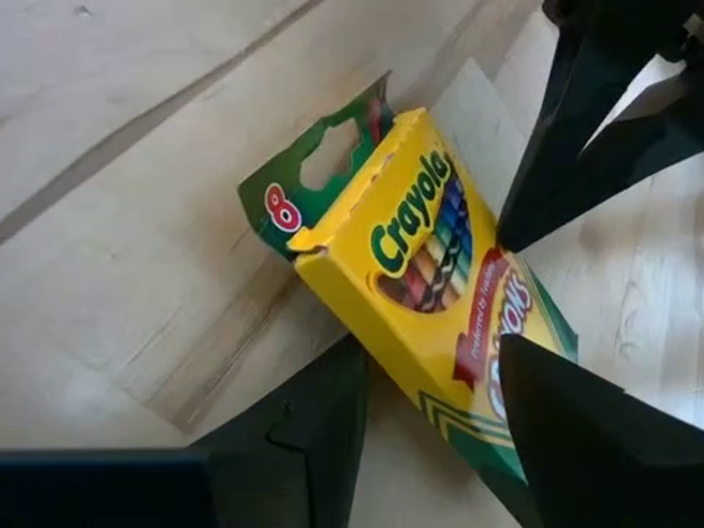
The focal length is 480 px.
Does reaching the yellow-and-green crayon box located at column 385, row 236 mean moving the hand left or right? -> left
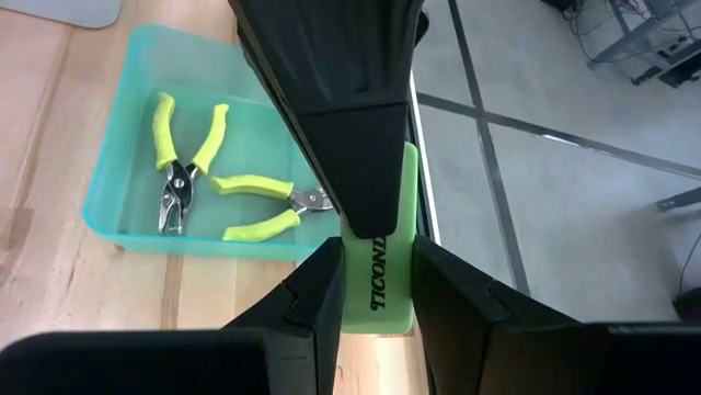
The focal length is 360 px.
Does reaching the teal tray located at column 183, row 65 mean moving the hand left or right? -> left
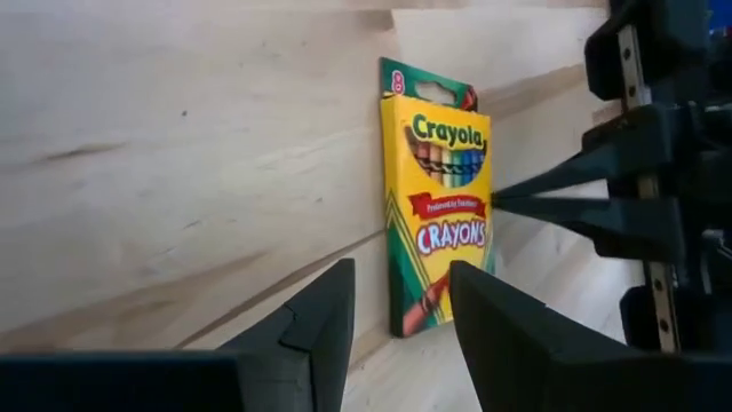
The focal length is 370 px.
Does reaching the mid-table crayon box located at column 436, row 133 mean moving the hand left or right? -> right
